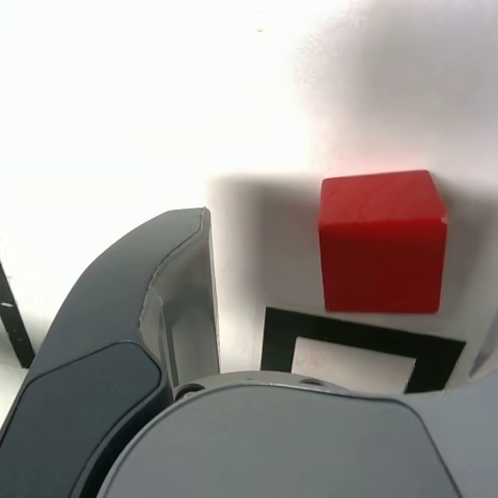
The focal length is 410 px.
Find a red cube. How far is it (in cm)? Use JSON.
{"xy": [382, 222], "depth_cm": 12.6}
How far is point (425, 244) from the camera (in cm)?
12.5
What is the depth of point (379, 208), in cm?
13.4
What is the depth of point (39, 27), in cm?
16.9
